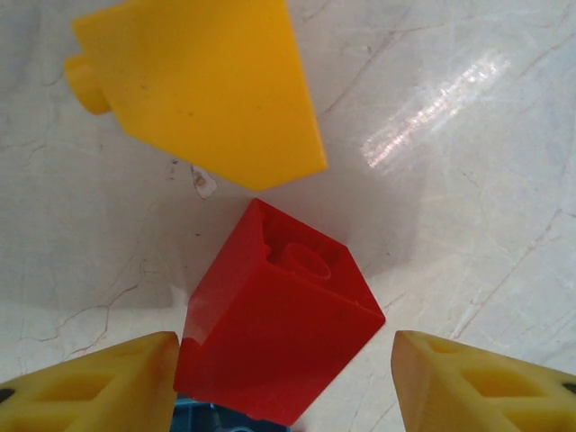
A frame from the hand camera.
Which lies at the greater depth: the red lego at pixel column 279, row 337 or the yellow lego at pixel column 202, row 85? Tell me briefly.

The red lego lies farther out.

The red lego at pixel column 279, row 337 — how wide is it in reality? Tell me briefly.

It measures about 0.043 metres.

